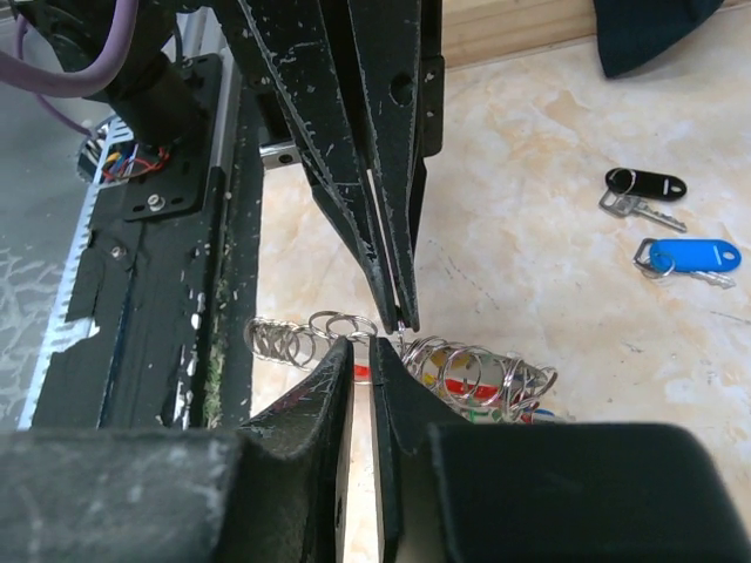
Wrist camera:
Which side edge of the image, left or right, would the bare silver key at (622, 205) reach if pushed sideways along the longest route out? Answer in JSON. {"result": "left"}
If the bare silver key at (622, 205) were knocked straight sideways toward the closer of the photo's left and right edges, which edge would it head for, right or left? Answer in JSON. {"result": "right"}
